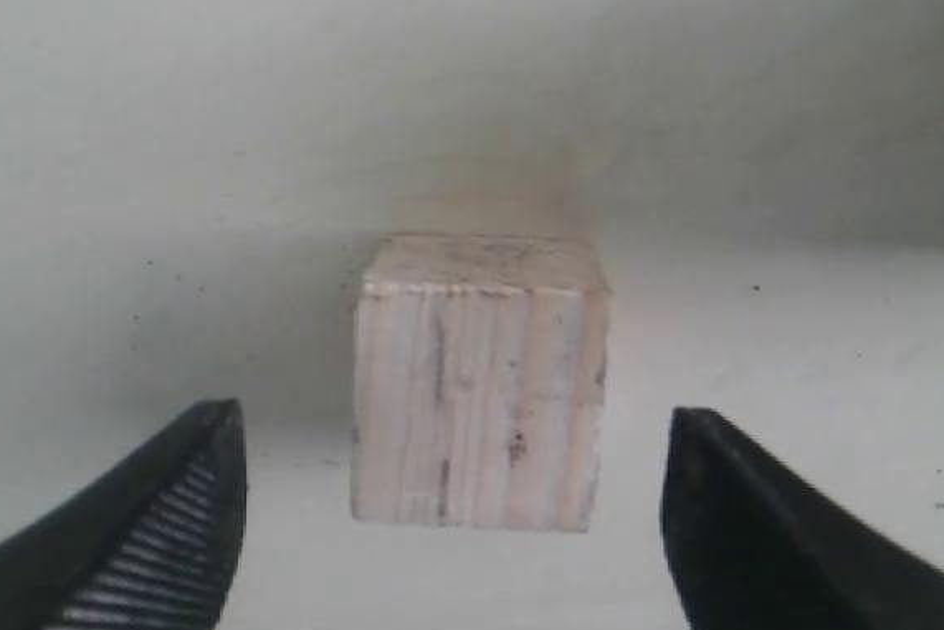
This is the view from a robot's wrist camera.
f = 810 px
Along the gripper's axis, how far is the smallest cube at 481,333 ahead of the jaws, in meters? Roughly is fine.
Answer: 0.04 m
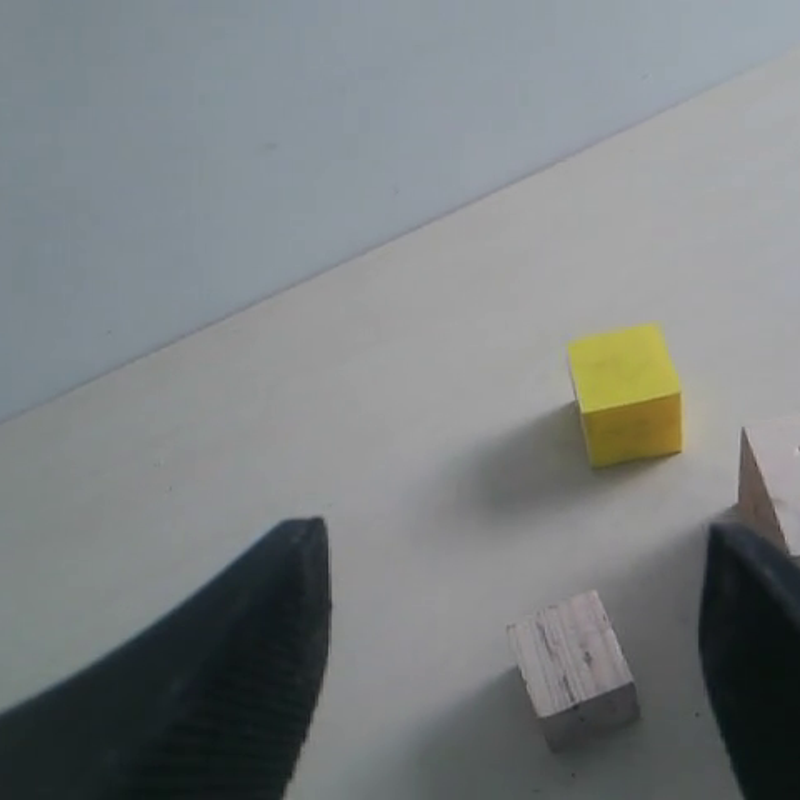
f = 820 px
Along the gripper's axis, how far is the yellow cube at 627,387 ahead of the jaws, in meters? Roughly is fine.
Answer: 0.35 m
